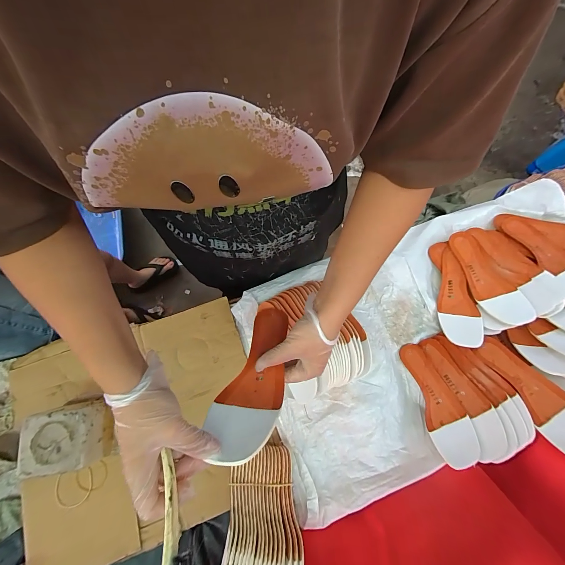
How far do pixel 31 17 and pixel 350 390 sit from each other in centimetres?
65.8

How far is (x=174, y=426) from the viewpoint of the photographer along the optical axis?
26.6 cm

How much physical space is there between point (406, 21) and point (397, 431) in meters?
0.664

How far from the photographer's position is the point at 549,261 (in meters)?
0.641

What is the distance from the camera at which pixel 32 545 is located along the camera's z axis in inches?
21.29

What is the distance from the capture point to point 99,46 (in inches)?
5.90

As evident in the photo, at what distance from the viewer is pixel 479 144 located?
0.272 metres

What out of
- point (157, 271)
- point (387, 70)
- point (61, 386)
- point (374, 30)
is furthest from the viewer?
point (157, 271)

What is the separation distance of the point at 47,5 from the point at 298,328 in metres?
0.317

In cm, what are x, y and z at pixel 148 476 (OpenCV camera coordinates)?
(-12.8, 18.4, 26.1)

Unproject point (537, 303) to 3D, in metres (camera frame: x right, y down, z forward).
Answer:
(0.552, 0.046, 0.594)

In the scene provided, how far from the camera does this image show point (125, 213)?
1.368 meters

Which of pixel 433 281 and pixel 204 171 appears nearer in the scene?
pixel 204 171

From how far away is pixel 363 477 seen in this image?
55.9 cm

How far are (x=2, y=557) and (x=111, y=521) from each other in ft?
0.735

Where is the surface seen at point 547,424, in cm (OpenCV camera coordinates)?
(47.5, 25.4, 49.4)

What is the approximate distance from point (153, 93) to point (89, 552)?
0.785 m

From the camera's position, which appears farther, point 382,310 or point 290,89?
point 382,310

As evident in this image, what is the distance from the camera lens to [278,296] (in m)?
0.652

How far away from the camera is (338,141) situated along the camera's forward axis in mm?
206

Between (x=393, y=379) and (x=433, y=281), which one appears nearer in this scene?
(x=393, y=379)

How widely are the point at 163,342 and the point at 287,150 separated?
0.562 meters

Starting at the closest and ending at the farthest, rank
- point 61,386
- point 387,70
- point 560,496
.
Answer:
point 387,70, point 560,496, point 61,386
